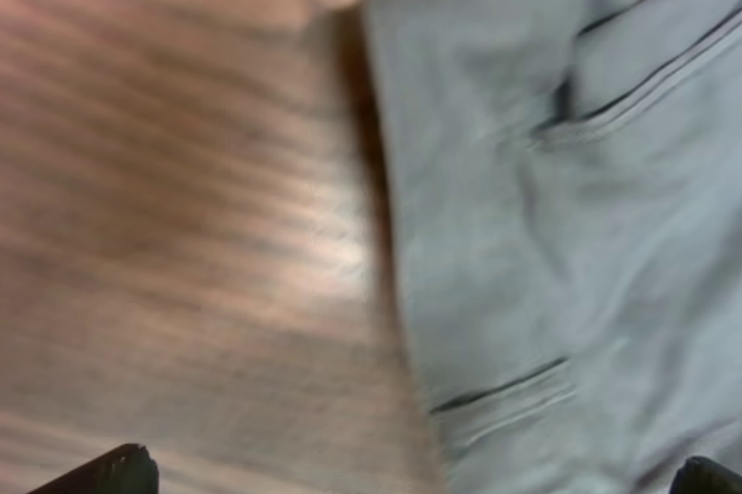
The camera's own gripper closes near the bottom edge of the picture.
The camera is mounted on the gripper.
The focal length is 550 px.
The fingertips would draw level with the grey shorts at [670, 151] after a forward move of 9.8 cm.
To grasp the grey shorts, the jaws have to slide right.
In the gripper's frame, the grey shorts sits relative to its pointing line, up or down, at 3.6 cm up.
